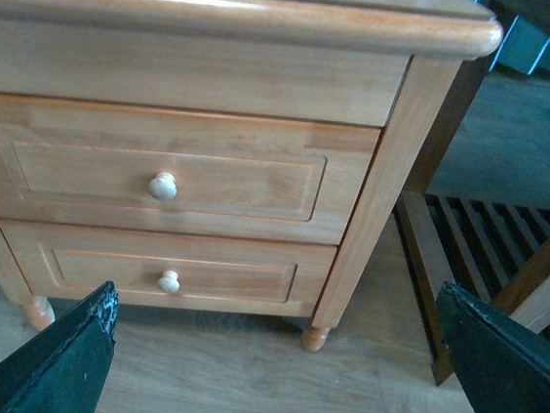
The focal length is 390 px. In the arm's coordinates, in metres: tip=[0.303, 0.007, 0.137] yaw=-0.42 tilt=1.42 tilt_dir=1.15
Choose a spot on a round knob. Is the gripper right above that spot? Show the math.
Round knob: pixel (163, 188)
Spot straight below the gripper: below the image
Error right in the image ≈ -0.069 m
Error up in the image ≈ 0.214 m
Image right, in the arm's axes = (cos(yaw), sin(yaw)) = (cos(-0.42), sin(-0.42)) = (0.913, -0.408)
Image up, in the arm's axes = (-sin(yaw), cos(yaw)) = (0.408, 0.913)
Move = error right × image right + error up × image up = -0.069 × (0.913, -0.408) + 0.214 × (0.408, 0.913) = (0.024, 0.224) m
Goal = tip + move = (0.303, 0.007) + (0.024, 0.224) = (0.327, 0.231) m
Length of the move = √(0.024² + 0.224²) = 0.225 m
Lined up (within 0.02 m)? 0.225 ≥ 0.02, so no
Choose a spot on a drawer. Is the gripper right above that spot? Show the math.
Drawer: pixel (245, 276)
Spot straight below the gripper: below the image
Error right in the image ≈ 0.014 m
Error up in the image ≈ 0.244 m
Image right, in the arm's axes = (cos(yaw), sin(yaw)) = (cos(-0.42), sin(-0.42)) = (0.913, -0.408)
Image up, in the arm's axes = (-sin(yaw), cos(yaw)) = (0.408, 0.913)
Move = error right × image right + error up × image up = 0.014 × (0.913, -0.408) + 0.244 × (0.408, 0.913) = (0.112, 0.217) m
Goal = tip + move = (0.303, 0.007) + (0.112, 0.217) = (0.415, 0.224) m
Length of the move = √(0.112² + 0.217²) = 0.244 m
Lined up (within 0.02 m)? 0.244 ≥ 0.02, so no
